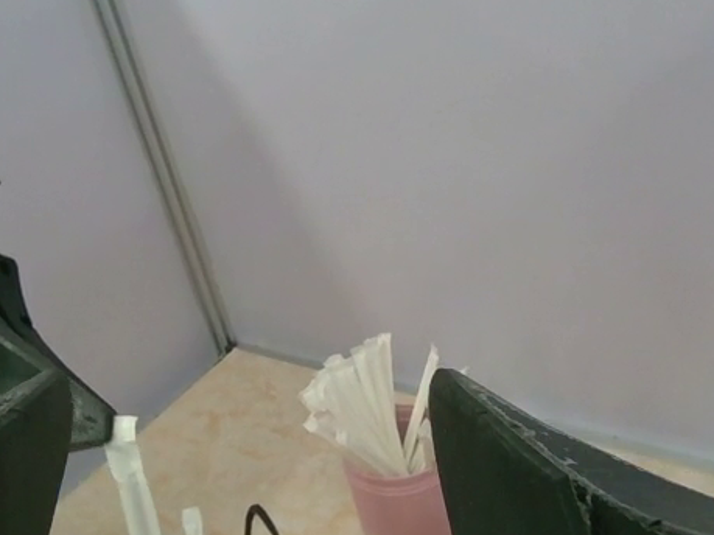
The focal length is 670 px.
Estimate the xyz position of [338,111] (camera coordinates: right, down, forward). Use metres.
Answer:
(-0.025, -0.187, 0.816)

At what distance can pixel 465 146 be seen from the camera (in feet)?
2.464

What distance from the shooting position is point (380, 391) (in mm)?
662

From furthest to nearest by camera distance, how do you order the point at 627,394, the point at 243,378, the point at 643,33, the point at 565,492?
the point at 243,378 > the point at 627,394 > the point at 643,33 > the point at 565,492

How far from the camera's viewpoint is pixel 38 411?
11.7cm

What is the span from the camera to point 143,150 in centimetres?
98.9

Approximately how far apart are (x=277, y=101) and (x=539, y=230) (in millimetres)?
357

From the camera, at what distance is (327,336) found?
103.3 cm

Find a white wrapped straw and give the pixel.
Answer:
[145, 534]

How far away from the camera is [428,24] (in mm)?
706

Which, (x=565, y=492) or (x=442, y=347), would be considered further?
(x=442, y=347)

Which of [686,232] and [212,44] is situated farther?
[212,44]

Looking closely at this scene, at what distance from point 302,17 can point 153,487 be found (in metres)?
0.621

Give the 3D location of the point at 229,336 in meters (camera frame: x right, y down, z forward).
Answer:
(-0.227, 0.122, 1.165)

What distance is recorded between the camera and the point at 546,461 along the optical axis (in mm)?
97

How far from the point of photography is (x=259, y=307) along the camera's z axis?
108.7 centimetres

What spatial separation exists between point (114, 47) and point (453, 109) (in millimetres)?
503

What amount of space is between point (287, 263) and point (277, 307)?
96 millimetres
